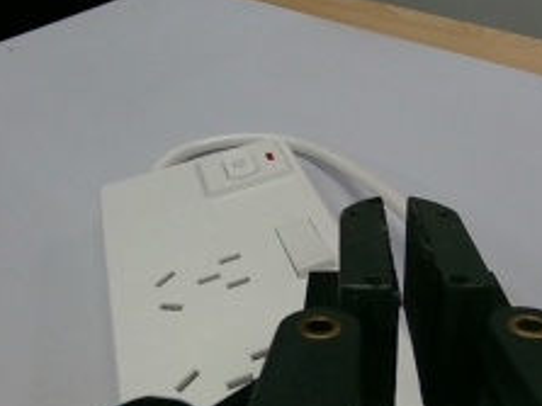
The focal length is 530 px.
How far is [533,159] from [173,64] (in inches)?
10.15

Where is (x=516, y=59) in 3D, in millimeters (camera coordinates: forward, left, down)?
(368, -180, -106)

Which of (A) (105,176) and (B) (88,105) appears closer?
(A) (105,176)

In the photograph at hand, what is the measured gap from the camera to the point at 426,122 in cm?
28.8

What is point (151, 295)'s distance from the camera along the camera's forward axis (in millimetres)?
187

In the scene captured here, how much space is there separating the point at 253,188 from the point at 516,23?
4.451ft

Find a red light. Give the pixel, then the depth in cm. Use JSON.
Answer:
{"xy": [268, 159], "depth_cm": 23.5}

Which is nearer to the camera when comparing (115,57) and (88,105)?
(88,105)

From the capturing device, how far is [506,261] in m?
0.202

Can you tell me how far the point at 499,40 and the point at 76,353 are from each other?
0.368m

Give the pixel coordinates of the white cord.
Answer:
[353, 168]

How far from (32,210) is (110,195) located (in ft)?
0.217

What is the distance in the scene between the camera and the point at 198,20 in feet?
1.485

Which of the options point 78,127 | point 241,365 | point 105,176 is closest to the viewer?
point 241,365

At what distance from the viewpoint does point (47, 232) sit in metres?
0.264

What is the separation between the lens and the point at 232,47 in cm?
40.3

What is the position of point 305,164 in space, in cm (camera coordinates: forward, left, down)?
(27.4, -1.8, -2.0)

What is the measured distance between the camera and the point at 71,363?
201mm

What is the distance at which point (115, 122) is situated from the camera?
33.7cm
